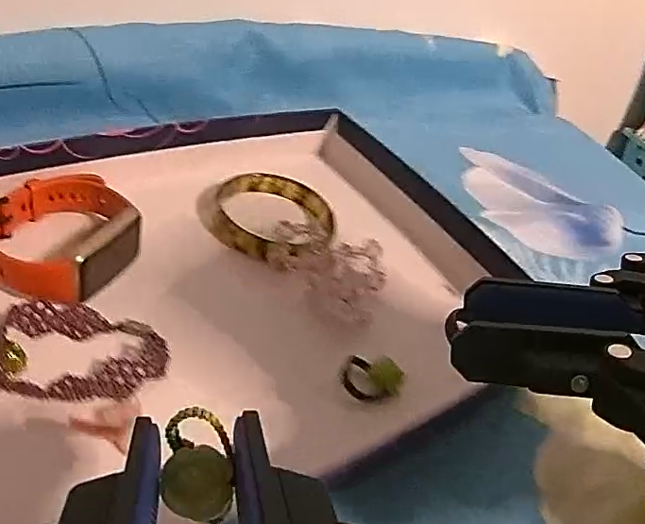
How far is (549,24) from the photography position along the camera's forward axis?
0.631 m

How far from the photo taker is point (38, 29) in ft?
0.982

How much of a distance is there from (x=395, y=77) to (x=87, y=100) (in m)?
0.267

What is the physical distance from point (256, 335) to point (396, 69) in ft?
1.088

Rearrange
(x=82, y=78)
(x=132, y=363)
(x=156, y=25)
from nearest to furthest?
(x=132, y=363) → (x=82, y=78) → (x=156, y=25)

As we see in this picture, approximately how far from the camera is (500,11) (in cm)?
55.9

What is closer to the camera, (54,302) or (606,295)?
(606,295)

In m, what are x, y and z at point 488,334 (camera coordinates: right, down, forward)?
(0.048, 0.020, 0.161)

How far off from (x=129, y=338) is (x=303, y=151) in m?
0.176

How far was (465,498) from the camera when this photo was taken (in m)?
0.201

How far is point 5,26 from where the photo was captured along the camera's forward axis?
0.285 m

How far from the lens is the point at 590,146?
0.551 m

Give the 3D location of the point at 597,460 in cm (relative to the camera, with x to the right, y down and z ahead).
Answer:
(13.0, 8.6, 23.4)

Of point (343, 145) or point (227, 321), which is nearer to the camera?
point (227, 321)

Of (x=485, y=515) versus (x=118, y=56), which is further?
(x=118, y=56)

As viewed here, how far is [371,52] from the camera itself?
45.9 centimetres

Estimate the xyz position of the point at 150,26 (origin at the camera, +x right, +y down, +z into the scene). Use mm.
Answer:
(-104, -153, 341)

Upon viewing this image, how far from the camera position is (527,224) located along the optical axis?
0.373 meters

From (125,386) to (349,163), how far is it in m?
0.201

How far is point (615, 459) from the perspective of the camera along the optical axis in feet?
0.783

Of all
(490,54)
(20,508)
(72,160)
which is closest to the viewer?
(20,508)

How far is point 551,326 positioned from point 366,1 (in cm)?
36.2

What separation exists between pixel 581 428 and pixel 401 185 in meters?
0.158
